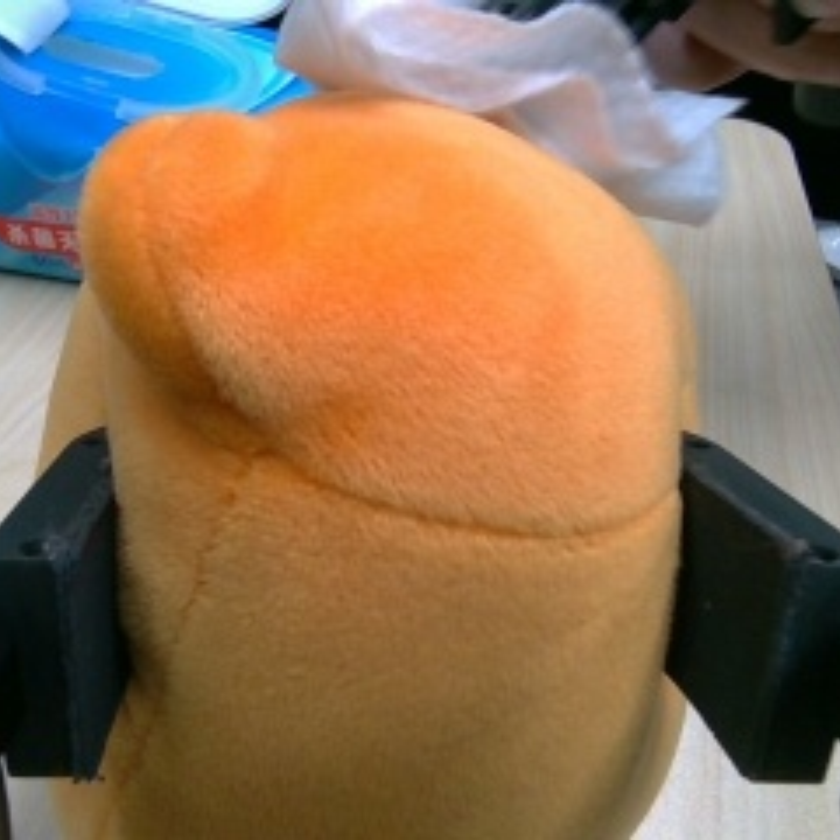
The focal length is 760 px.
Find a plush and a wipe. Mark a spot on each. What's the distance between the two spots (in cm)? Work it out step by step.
Plush: pixel (376, 358), depth ≈ 5.9 cm
Wipe: pixel (547, 75), depth ≈ 8.6 cm
Gap across the image ≈ 4.0 cm
Depth gap = 8.6 - 5.9 = 2.7 cm
Distance = √(gap across the image² + depth gap²) = √(4.0² + 2.7²) = 4.8 cm
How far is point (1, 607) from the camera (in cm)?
6.5
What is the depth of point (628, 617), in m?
0.07
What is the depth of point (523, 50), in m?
0.08
